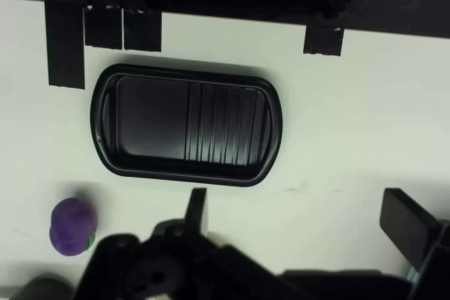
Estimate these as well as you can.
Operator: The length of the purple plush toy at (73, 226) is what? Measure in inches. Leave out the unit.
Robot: 3.3
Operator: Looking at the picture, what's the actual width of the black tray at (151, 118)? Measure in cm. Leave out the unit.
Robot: 15.3
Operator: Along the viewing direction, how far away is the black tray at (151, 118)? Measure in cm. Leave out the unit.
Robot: 45.6
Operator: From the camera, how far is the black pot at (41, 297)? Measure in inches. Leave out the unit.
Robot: 19.6
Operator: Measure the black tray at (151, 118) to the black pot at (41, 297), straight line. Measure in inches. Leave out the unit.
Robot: 12.9
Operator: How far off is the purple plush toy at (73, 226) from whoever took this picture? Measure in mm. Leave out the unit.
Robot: 448
